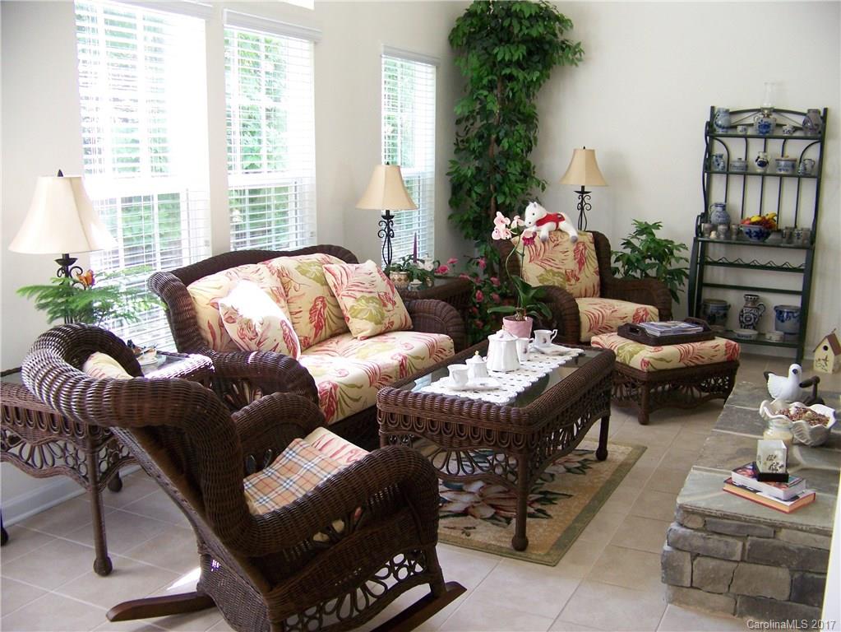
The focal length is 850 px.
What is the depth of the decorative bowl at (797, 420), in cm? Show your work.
Edges: (760, 414), (836, 420)
Real size ≈ 30.4 cm
Apparent size = √((836 - 760)² + (420 - 414)²) = 76 px
Distance = focal length · real size / apparent size = 850 · 30.4 / 76 = 340.0 cm
